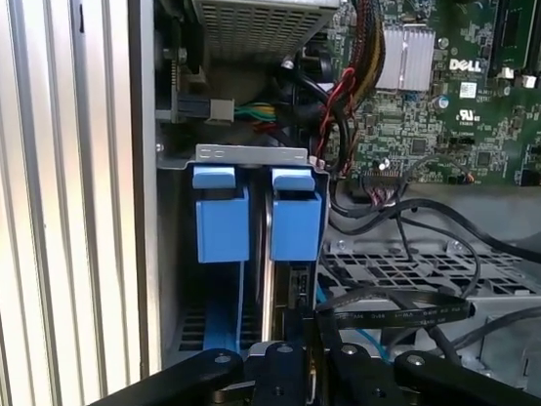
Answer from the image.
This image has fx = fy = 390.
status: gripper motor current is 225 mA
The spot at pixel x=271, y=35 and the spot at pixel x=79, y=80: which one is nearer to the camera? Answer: the spot at pixel x=271, y=35
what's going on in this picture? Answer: a black gripper is reaching into an open dell computer with two blue plastic latches, a green circuit board and lots of cables.
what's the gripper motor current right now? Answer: it's 225 mA
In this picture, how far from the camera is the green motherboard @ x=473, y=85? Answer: 29.6 centimeters
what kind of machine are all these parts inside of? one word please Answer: computer
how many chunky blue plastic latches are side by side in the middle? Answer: there are two blue latches.
